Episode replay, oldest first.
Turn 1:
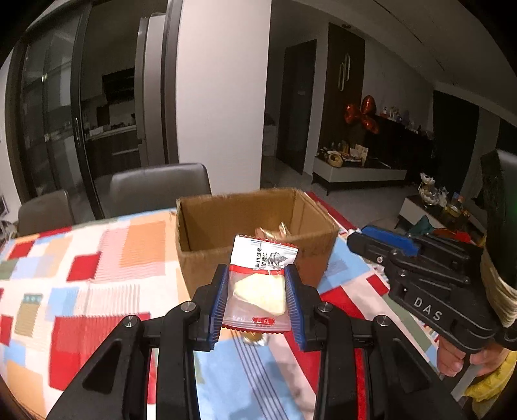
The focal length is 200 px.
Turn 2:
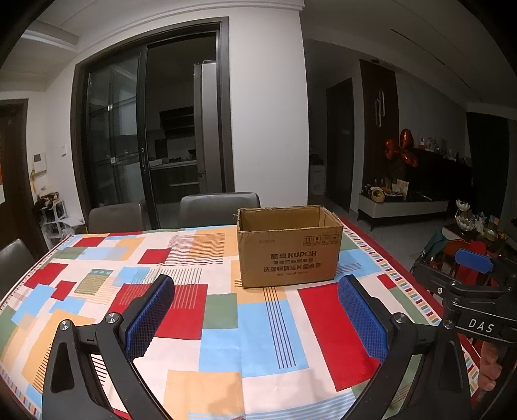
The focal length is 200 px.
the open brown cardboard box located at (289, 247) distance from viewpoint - 16.2 in.
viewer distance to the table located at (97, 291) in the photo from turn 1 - 11.8 in.
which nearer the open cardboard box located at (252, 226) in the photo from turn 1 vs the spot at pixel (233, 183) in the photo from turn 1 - The open cardboard box located at (252, 226) in the photo from turn 1.
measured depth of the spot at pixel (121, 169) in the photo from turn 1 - 103.0 in.
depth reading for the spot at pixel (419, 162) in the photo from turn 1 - 111.1 in.
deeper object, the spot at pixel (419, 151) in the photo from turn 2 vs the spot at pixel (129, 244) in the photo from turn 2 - The spot at pixel (419, 151) in the photo from turn 2.
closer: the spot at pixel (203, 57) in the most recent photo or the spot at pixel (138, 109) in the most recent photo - The spot at pixel (138, 109) in the most recent photo.
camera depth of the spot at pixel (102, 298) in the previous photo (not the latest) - 11.5 in.
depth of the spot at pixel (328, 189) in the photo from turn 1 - 93.1 in.
